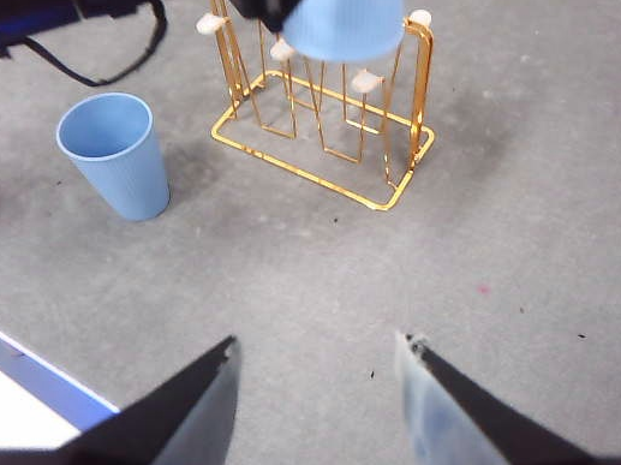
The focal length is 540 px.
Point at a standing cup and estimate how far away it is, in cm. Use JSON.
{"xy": [117, 158], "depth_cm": 45.7}
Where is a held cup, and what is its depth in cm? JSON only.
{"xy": [345, 5], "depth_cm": 29.7}
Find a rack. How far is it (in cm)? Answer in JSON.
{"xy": [326, 113], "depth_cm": 62.5}
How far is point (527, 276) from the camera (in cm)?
50.2
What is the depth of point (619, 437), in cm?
42.3
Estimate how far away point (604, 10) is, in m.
0.716
